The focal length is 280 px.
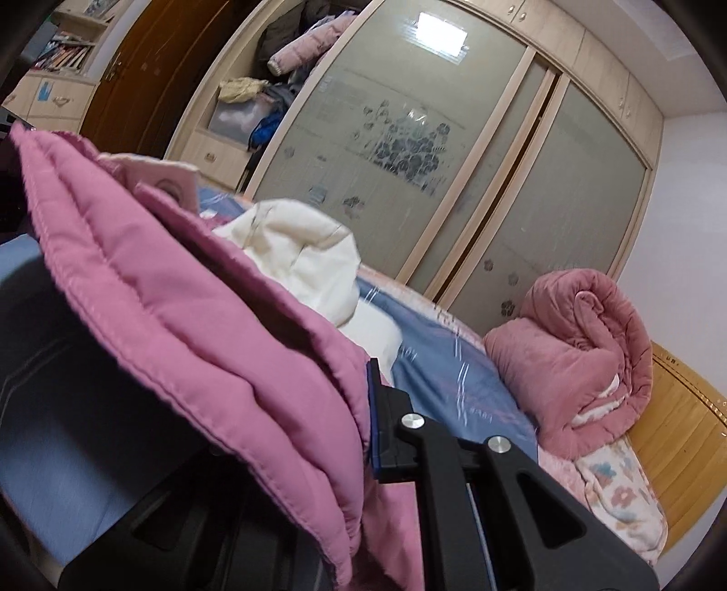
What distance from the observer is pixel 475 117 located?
95.3 cm

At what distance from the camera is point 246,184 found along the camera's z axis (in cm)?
118.9

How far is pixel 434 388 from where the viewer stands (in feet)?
1.663

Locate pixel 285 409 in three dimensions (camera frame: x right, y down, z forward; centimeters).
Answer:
(-1.8, 2.7, 6.1)

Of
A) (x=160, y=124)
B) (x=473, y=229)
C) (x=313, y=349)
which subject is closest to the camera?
(x=313, y=349)

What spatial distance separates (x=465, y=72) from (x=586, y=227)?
0.940m

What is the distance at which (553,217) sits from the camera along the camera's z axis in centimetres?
103.7

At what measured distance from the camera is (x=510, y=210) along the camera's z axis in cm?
105.5

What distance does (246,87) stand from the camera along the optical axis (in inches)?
39.60

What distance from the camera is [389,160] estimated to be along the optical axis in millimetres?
1054

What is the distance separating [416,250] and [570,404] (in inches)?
32.99

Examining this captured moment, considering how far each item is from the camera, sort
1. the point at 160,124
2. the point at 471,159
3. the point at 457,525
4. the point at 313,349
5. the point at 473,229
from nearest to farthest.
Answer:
1. the point at 457,525
2. the point at 313,349
3. the point at 471,159
4. the point at 473,229
5. the point at 160,124

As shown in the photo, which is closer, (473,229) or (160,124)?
(473,229)

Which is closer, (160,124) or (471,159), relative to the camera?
(471,159)

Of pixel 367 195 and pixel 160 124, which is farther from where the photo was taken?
pixel 160 124

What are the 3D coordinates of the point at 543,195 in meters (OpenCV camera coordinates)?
(0.837, -0.460, 1.014)

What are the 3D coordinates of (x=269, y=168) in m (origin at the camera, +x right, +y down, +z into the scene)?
(-0.400, -0.565, 1.097)

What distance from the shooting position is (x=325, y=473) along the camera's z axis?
6.1 cm

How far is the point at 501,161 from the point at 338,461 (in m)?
1.318

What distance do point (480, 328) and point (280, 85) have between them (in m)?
1.572

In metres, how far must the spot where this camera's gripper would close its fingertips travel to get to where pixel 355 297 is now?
0.314

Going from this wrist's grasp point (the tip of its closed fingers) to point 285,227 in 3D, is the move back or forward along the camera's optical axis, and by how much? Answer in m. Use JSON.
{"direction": "forward", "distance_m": 0.310}

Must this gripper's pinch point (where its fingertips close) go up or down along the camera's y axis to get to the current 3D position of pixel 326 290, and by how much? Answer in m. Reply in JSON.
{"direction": "up", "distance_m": 0.046}

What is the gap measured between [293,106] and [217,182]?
20.86 inches

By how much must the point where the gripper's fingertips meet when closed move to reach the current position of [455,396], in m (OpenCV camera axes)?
(0.202, 0.175, 0.413)

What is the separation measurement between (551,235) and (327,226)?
112.7 centimetres

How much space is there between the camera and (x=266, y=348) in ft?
0.229
